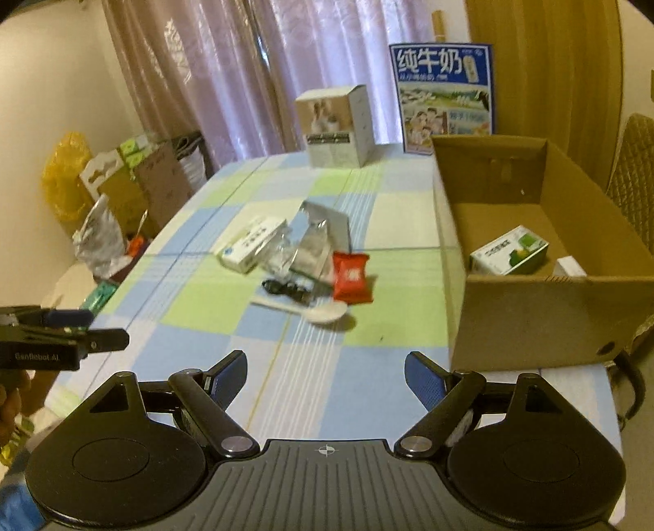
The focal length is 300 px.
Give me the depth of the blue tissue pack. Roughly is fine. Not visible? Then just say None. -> None
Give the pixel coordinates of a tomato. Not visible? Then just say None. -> None
Tell me by how much the spot at pixel x=361, y=136 is farther from the camera than the white box at x=568, y=266. Roughly is fine. Not visible? Then just say None. -> 35 centimeters
Where in the image can you see the green-and-white medicine box? Not visible? Then just say None. -> x=509, y=251
